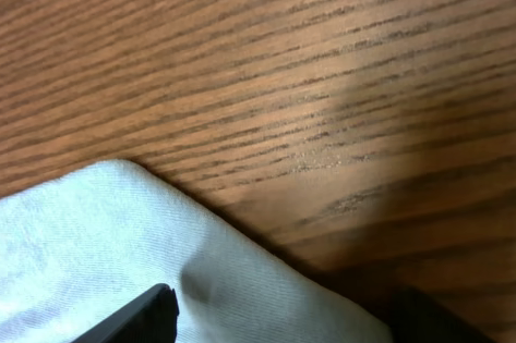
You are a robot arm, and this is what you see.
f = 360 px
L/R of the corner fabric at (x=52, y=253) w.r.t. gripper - Left
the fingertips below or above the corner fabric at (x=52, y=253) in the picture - Below
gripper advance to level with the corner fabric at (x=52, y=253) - 3.1 cm
